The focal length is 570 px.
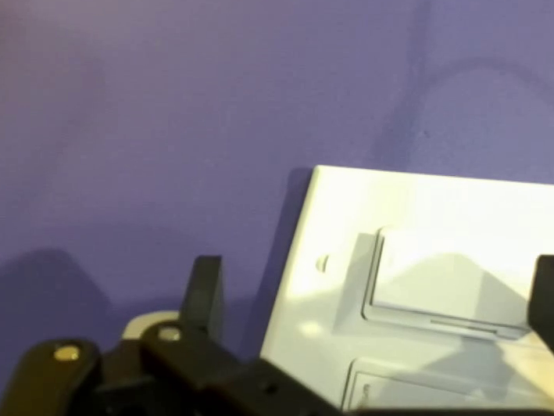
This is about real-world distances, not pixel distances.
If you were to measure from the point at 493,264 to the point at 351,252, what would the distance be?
44mm

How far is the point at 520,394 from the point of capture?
15.6 cm

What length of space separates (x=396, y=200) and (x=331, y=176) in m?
0.03

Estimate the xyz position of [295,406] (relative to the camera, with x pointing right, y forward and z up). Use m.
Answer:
(0.003, 0.087, -0.030)

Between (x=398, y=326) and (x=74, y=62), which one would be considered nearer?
(x=398, y=326)

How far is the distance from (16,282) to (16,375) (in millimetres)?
116

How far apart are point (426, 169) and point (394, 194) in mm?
20

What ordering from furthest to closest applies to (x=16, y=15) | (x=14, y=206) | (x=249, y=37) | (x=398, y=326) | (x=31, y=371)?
(x=16, y=15)
(x=249, y=37)
(x=14, y=206)
(x=398, y=326)
(x=31, y=371)

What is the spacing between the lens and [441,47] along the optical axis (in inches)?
9.30

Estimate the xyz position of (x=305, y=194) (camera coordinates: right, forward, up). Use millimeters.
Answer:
(11, 211, 5)

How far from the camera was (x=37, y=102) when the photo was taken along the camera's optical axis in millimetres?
254

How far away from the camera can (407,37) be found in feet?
0.80

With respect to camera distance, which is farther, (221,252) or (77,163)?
(77,163)

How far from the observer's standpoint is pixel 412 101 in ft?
0.73

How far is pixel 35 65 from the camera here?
26.9cm

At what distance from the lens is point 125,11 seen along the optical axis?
281mm

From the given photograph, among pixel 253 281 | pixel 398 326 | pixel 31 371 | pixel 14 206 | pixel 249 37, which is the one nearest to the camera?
pixel 31 371

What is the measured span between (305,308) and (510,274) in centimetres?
6.3

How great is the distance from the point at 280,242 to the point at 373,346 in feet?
0.17

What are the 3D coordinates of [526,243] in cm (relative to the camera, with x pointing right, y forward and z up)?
(7.6, 17.6, -1.1)

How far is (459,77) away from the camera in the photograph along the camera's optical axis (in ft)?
0.74

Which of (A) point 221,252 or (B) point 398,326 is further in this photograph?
(A) point 221,252

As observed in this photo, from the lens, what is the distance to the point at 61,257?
20.9 cm
